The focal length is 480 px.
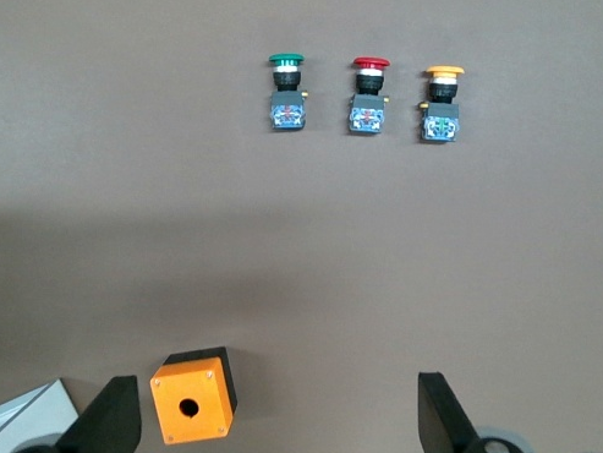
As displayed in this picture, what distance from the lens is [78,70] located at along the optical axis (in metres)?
0.527

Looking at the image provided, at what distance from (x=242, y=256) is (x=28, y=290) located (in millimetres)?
264

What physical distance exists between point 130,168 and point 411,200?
0.322 metres

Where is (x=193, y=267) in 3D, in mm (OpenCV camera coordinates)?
(-125, 48, 557)

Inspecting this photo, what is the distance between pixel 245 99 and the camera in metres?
0.523

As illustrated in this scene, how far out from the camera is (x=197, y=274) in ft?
1.832

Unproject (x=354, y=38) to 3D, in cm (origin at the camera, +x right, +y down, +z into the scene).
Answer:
(5.7, -20.4, 50.5)

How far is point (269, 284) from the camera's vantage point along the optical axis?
0.556 m

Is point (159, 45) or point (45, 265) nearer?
point (159, 45)

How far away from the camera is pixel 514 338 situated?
551mm

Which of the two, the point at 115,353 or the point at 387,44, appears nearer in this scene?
the point at 387,44

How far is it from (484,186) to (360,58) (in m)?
0.198

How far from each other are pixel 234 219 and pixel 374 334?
0.212 m

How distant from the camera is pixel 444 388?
5.36 inches

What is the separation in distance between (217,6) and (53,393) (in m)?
0.481

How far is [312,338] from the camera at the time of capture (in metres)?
0.564

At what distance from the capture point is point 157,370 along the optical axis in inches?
21.09

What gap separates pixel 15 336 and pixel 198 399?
0.254 meters

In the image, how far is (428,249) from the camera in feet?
1.767

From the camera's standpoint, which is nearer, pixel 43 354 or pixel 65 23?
pixel 65 23

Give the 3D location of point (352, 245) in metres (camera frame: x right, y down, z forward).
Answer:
(0.059, 0.021, 0.543)
